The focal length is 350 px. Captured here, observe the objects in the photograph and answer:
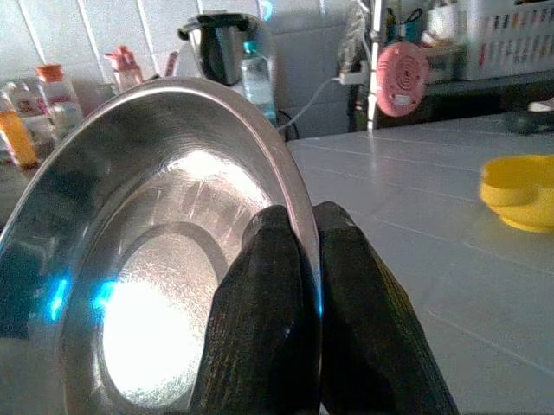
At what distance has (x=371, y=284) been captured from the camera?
6.3cm

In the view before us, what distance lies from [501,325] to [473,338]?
0.027 m

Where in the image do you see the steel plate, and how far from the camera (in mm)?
(164, 258), 153 mm

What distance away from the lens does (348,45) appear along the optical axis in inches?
36.90

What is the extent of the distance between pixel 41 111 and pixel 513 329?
1.341 meters

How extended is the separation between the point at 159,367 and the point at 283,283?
0.099 meters

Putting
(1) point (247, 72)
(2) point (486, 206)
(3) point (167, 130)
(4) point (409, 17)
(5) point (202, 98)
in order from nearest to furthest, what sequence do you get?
1. (5) point (202, 98)
2. (3) point (167, 130)
3. (2) point (486, 206)
4. (1) point (247, 72)
5. (4) point (409, 17)

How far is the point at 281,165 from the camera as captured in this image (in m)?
0.086

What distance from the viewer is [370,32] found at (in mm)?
779

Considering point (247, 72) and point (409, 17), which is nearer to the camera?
point (247, 72)

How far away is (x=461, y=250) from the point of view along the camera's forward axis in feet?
1.108

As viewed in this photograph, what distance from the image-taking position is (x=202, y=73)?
904 millimetres

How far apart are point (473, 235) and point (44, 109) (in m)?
1.251

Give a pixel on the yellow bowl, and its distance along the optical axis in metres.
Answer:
[518, 193], 0.314 metres

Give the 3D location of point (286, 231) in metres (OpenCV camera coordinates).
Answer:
(0.001, 0.006, 0.075)

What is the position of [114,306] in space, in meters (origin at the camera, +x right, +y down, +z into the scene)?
(-0.076, 0.047, 0.160)

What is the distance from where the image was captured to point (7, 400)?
0.451ft

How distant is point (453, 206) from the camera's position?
422mm

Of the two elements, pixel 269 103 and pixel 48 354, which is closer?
pixel 48 354
